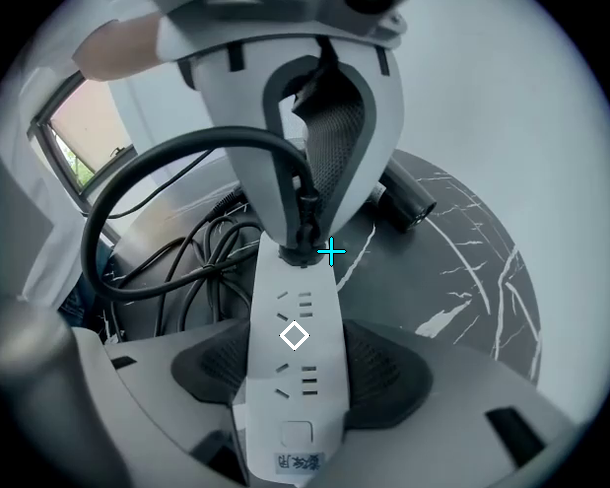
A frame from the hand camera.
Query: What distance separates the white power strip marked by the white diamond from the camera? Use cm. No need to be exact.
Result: 7 cm.
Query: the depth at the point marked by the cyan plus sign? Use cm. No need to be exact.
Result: 14 cm.
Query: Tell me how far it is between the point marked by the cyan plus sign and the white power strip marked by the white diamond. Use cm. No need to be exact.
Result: 9 cm.
